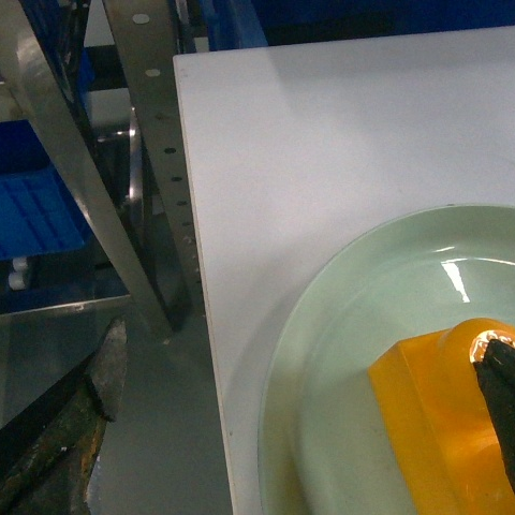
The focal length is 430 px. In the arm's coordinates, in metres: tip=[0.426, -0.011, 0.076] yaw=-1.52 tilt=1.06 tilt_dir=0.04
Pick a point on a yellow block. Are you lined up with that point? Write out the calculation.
Yellow block: pixel (438, 417)
Where the gripper would land if it went straight down: (286, 409)
Gap right in the image: about 0.038 m
Gap up in the image: about -0.009 m
Image right, in the arm's axes = (cos(yaw), sin(yaw)) = (cos(-1.52), sin(-1.52)) = (0.051, -0.999)
Image up, in the arm's axes = (-sin(yaw), cos(yaw)) = (0.999, 0.051)
Move = gap right * image right + gap up * image up = 0.038 * (0.051, -0.999) + (-0.009) * (0.999, 0.051) = (-0.007, -0.038) m
New position = tip + move = (0.426, -0.011) + (-0.007, -0.038) = (0.419, -0.049) m
Length of the move = sqrt((-0.007)^2 + (-0.038)^2) = 0.039 m
Lined up (within 0.02 m)? 0.039 >= 0.02, so no
